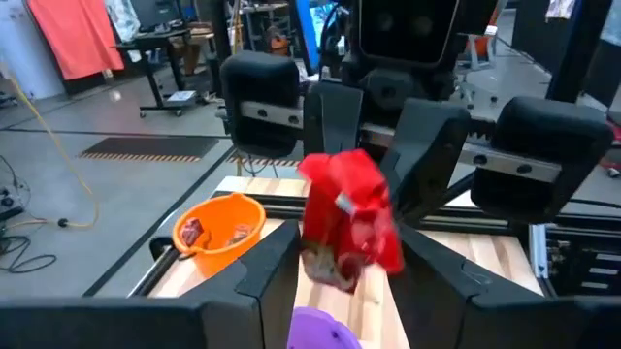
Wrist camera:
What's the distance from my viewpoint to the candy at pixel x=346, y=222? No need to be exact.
0.1 metres
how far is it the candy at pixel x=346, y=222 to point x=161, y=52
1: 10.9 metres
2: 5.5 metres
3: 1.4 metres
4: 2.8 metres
2
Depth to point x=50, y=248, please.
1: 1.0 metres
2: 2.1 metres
2
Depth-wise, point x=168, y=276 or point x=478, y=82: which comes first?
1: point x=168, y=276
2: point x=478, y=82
1
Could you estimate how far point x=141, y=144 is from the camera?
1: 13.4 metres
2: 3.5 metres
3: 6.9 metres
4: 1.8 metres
2
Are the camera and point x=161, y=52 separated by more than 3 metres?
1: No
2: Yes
2
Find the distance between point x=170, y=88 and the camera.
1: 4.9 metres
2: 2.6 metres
1
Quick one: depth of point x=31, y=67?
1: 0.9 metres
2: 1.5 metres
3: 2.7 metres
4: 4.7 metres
4
